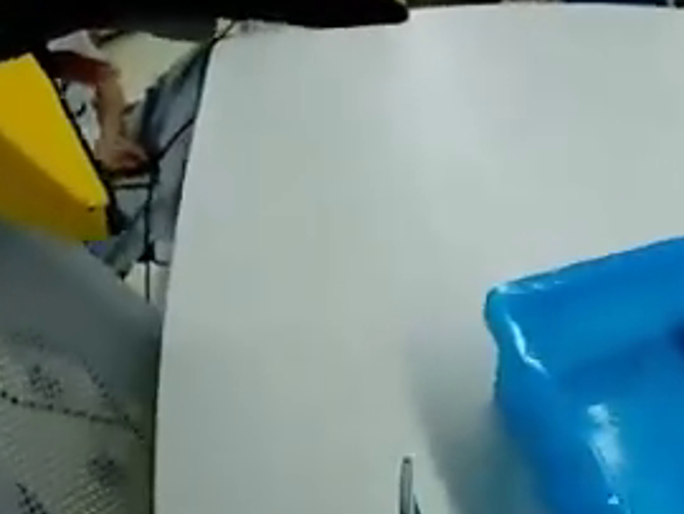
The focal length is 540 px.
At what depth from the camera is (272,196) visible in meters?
0.329

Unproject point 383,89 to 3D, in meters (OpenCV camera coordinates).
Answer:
(0.033, -0.142, 0.438)

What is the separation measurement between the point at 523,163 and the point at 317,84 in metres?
0.217

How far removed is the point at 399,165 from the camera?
33.9 cm

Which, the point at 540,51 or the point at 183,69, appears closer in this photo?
the point at 540,51

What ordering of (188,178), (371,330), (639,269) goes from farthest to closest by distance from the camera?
(188,178) → (371,330) → (639,269)

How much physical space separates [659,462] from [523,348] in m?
0.079

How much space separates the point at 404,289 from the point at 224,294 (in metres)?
0.090

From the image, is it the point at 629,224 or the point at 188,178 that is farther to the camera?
the point at 188,178

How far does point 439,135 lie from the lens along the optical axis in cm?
36.5

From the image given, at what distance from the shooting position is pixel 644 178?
0.302 metres

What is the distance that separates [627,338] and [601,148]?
18.9 centimetres

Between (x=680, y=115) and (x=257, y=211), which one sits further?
(x=680, y=115)

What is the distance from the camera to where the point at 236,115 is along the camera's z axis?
436 millimetres

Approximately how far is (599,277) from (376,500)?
0.369ft

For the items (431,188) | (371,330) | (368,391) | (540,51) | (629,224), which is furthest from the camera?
(540,51)

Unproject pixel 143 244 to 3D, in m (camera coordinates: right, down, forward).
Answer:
(-0.272, -0.019, 0.697)

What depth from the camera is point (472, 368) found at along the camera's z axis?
0.696ft

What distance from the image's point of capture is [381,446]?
19.0cm

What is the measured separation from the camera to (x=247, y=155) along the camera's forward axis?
0.374 metres

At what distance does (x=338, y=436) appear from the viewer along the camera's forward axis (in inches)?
7.72

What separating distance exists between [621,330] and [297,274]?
0.156m

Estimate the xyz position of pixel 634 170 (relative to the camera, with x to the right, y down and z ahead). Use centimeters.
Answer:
(19.0, -5.9, 31.1)
